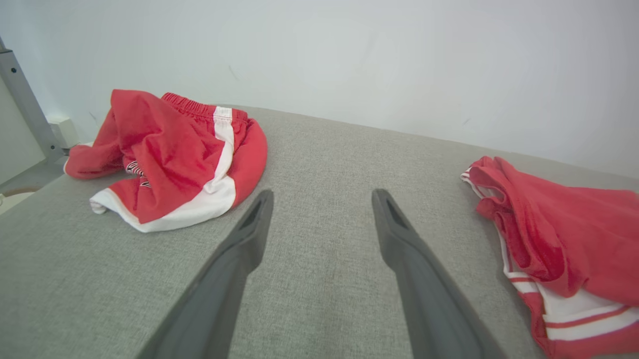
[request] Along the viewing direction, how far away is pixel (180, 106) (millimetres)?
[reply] 279 millimetres
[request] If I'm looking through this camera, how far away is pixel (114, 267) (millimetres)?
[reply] 175 millimetres
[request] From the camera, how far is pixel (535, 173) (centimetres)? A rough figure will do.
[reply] 36 centimetres
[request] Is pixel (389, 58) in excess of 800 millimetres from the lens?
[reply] no
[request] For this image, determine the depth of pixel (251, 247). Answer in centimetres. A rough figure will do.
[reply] 8 centimetres
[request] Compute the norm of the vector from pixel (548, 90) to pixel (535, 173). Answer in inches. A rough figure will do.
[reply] 12 inches
